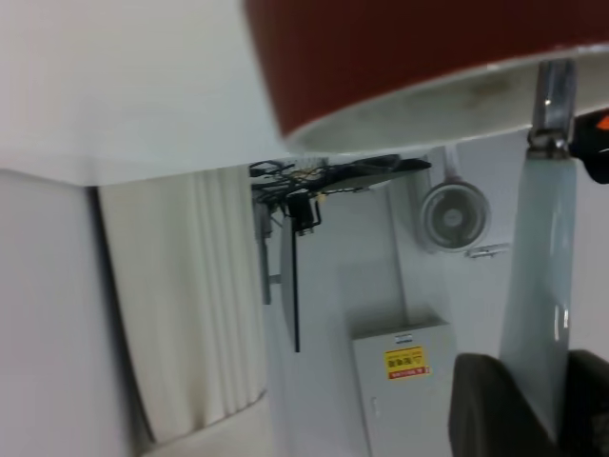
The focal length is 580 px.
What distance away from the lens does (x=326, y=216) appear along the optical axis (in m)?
3.44

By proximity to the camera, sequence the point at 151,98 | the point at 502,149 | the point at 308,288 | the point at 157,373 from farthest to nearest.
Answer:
the point at 308,288 > the point at 502,149 > the point at 157,373 > the point at 151,98

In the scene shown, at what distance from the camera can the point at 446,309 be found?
3433 millimetres

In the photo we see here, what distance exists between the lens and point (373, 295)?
11.341 ft

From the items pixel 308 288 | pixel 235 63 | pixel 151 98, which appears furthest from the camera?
pixel 308 288

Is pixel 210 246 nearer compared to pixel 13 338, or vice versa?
pixel 13 338

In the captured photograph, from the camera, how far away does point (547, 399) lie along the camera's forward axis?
11.6cm

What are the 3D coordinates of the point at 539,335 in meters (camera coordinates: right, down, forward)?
(0.048, 0.020, 0.117)

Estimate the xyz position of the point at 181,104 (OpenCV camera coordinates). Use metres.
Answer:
(-0.087, -0.095, 0.426)

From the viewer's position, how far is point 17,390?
0.52 m

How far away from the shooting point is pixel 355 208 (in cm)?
342.4

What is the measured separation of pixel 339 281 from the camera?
3.47 meters

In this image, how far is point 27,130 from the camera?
0.43 metres

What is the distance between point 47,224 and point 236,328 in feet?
0.89

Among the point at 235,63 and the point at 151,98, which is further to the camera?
the point at 151,98

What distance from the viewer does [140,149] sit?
1.843ft

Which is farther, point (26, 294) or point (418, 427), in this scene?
point (418, 427)

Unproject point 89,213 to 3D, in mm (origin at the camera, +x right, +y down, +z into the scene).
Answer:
(-272, -27, 754)

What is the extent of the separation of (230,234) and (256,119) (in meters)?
0.28

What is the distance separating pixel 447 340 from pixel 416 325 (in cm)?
20.1

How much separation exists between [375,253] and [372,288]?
0.677 feet

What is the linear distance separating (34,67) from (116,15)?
0.07 metres

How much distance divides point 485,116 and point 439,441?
11.840ft
